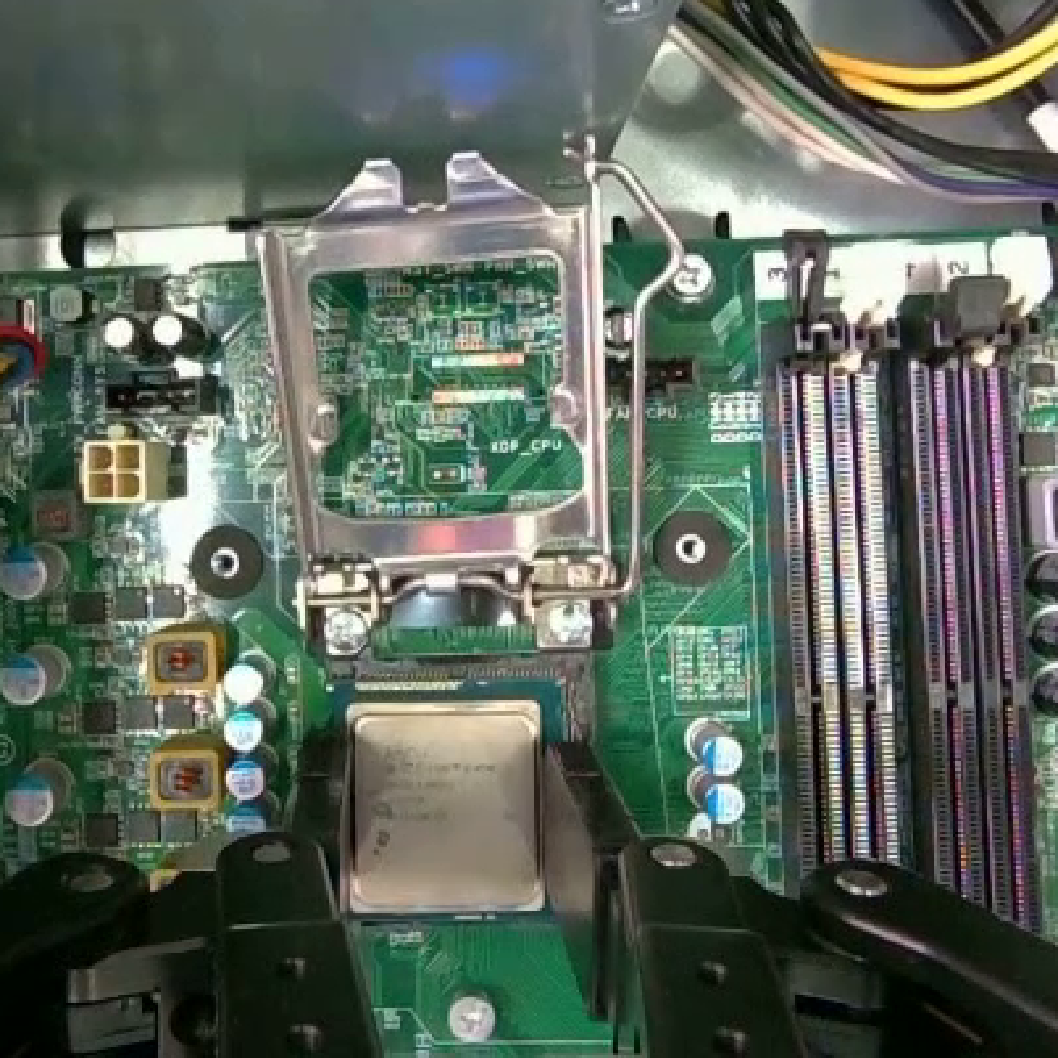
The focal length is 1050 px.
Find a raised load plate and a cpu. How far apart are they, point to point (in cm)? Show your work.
Raised load plate: pixel (446, 414), depth ~ 17.1 cm
Cpu: pixel (446, 817), depth ~ 16.1 cm
Difference in the image plane ~ 6.3 cm
Depth difference = 17.1 - 16.1 = 1.0 cm
Distance = sqrt(difference in the image plane**2 + depth difference**2) = sqrt(6.3**2 + 1.0**2) = 6.4 cm
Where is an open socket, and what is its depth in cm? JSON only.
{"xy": [459, 669], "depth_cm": 16.7}
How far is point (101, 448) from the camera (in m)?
0.164
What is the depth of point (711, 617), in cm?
16.8
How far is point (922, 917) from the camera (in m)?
0.098
